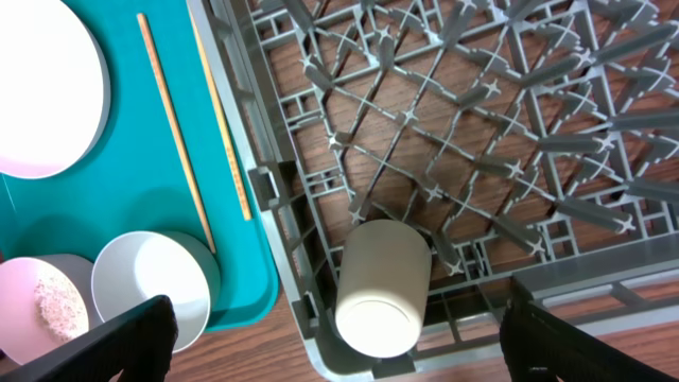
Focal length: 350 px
the white cup located at 383,287 longest dimension: 10.0 cm.
the white cup located at 383,287 grip opening: 6.2 cm.
the white cup located at 383,287 depth from viewpoint: 21.7 cm.
the grey dishwasher rack located at 479,126 depth value: 29.4 cm.
